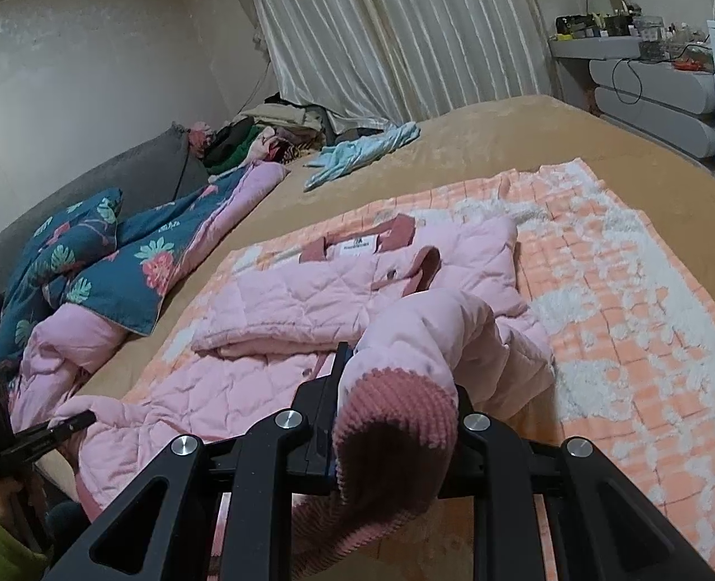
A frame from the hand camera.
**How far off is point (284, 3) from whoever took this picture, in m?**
2.040

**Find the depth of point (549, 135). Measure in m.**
0.807

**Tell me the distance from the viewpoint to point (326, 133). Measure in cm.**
253.9

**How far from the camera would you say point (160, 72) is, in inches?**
79.7

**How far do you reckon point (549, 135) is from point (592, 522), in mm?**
1044

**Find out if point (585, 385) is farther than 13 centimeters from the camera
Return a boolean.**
true

